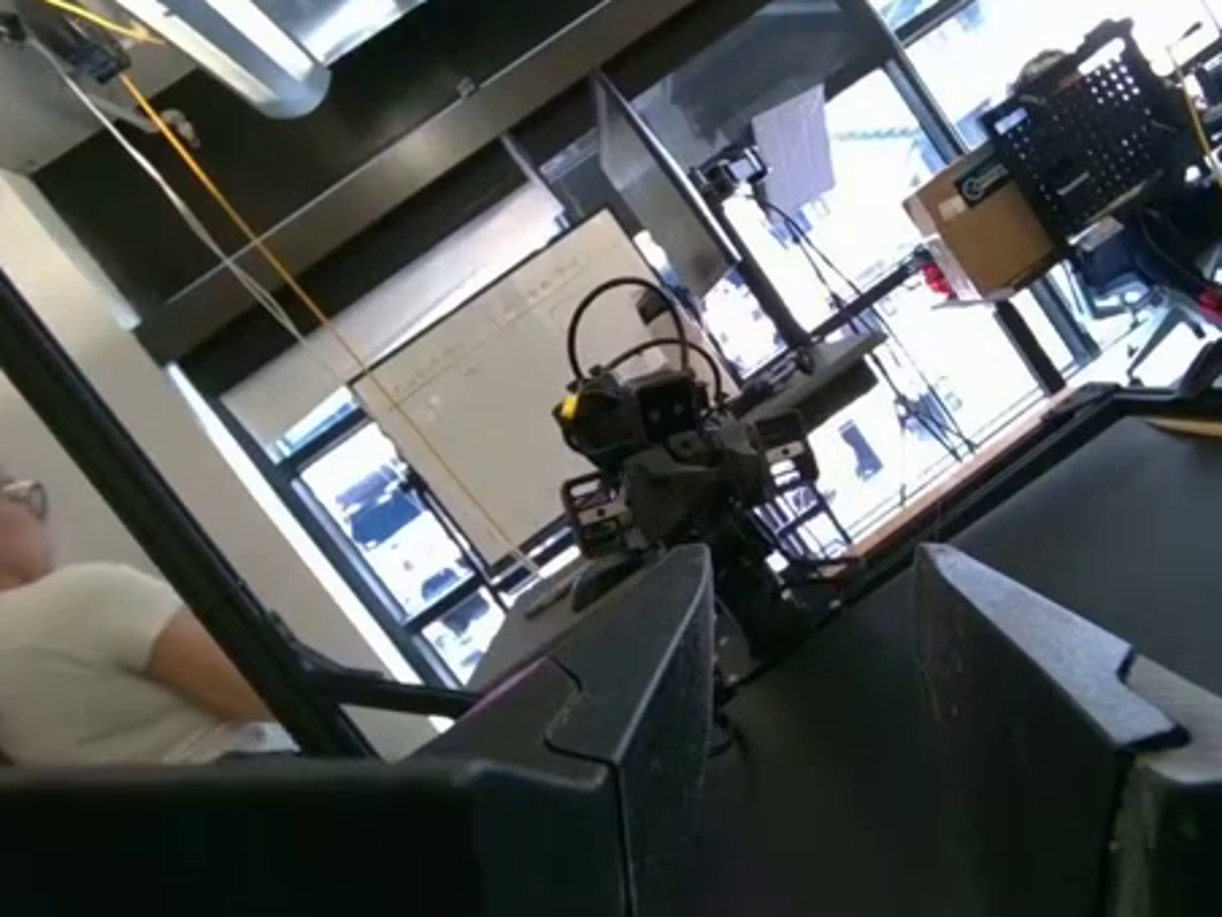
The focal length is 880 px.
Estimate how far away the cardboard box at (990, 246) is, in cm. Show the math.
Physical span ≈ 38.4 cm
Opposite edges: (945, 171), (1018, 291)
Span in pixels = √((1018 − 945)² + (291 − 171)²) = 140 px
Depth = focal length × physical span / span in pixels = 880 × 38.4 / 140 = 241.4 cm
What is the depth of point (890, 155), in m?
3.768
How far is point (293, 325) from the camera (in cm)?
354.3
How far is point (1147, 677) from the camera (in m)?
0.070
